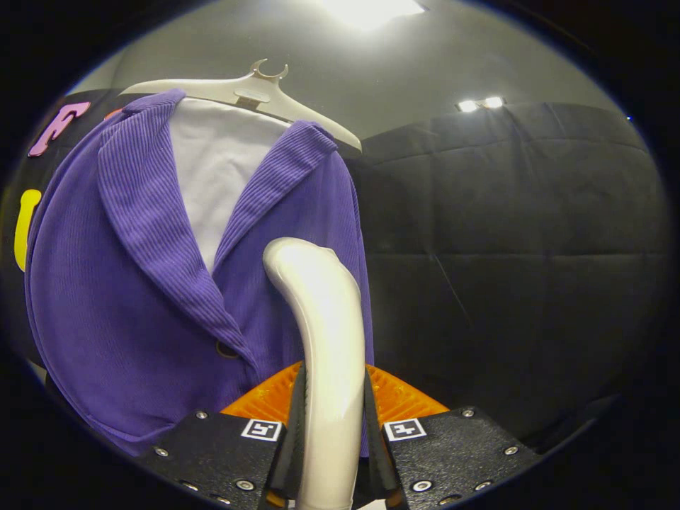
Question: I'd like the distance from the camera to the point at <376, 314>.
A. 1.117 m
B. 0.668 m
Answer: B. 0.668 m

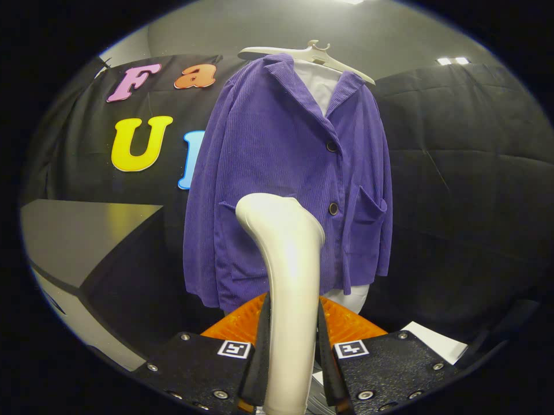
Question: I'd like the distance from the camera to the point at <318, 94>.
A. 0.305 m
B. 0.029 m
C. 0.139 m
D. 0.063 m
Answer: A. 0.305 m

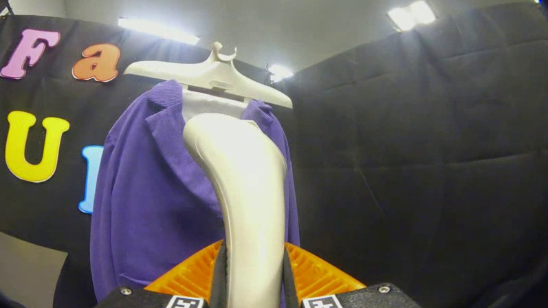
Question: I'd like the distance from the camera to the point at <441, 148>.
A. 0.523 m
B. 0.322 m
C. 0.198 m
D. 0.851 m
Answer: A. 0.523 m

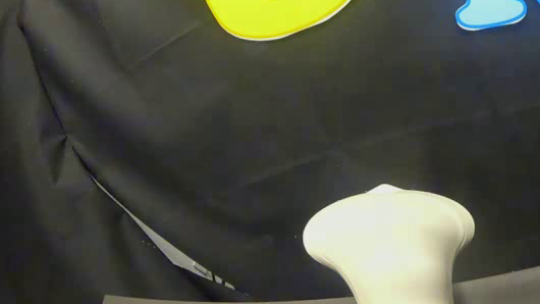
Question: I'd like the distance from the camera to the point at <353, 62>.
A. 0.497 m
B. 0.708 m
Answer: A. 0.497 m

